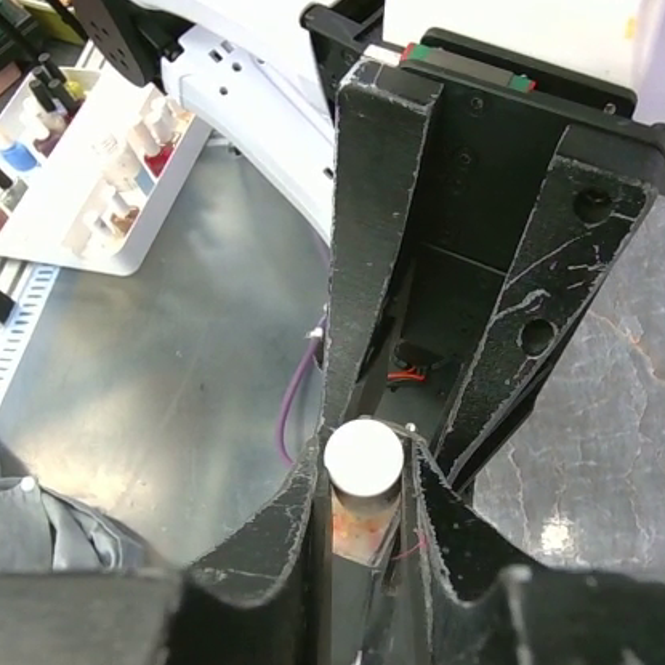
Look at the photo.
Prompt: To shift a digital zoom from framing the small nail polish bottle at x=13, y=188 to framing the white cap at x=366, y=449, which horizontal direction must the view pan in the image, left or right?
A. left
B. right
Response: B.

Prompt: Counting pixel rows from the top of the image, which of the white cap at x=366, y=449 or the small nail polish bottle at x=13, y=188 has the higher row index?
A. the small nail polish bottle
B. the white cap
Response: B.

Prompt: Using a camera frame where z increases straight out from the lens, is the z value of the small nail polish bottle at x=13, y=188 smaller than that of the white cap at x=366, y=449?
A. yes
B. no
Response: B.

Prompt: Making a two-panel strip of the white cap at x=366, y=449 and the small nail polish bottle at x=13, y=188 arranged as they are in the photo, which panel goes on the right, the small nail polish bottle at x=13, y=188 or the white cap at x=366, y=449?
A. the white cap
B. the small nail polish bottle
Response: A.

